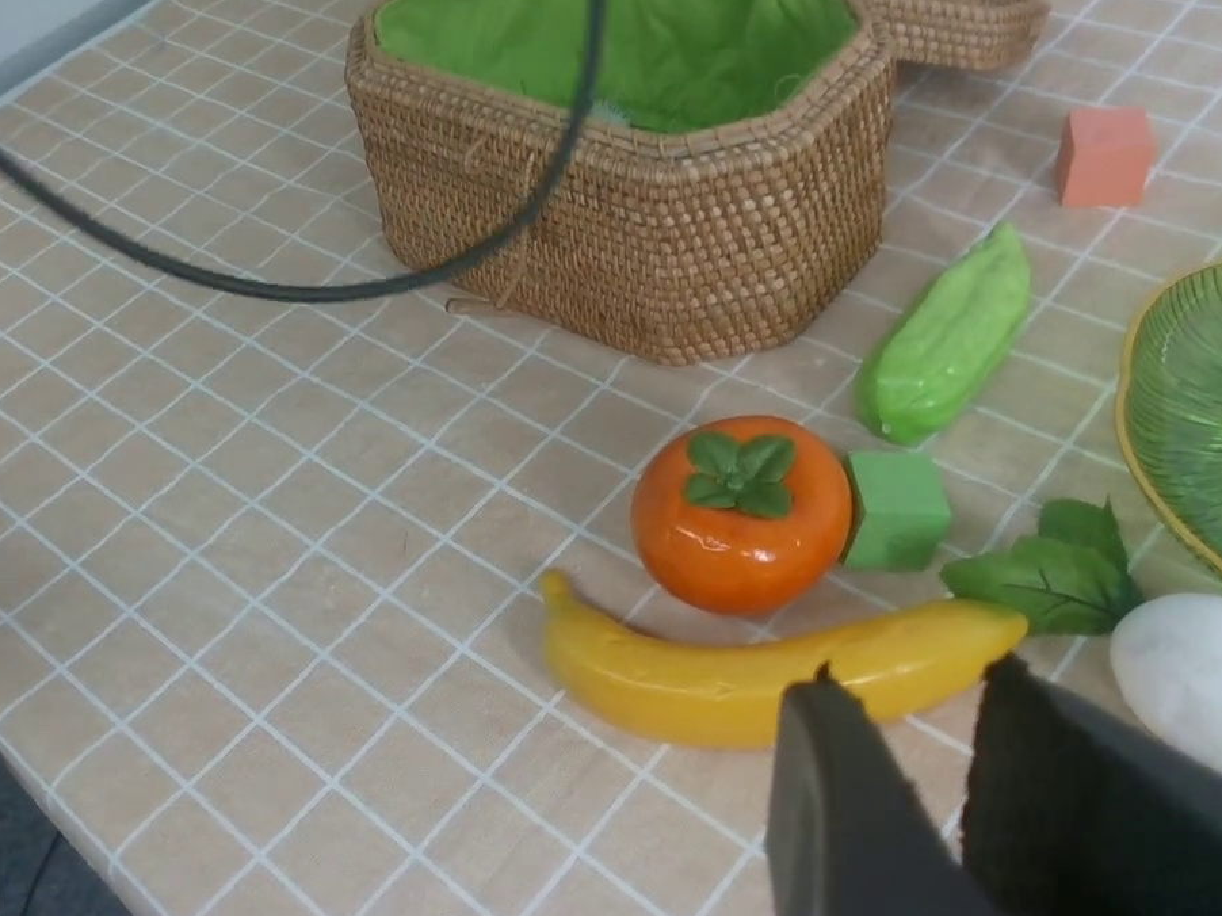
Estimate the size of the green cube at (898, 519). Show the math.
Real size ≈ 4.9 cm
Edge pixels: (896, 571), (901, 452)
Apparent size = √((901 − 896)² + (571 − 452)²) = 119 px
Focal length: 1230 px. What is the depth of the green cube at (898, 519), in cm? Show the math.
Distance = focal length × real size ÷ apparent size = 1230 × 4.9 ÷ 119 = 50.6 cm
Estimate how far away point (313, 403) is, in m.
0.658
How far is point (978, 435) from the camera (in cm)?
55.5
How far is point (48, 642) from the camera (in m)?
0.584
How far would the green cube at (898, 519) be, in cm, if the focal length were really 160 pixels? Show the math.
Distance = focal length × real size ÷ apparent size = 160 × 4.9 ÷ 119 = 6.6 cm
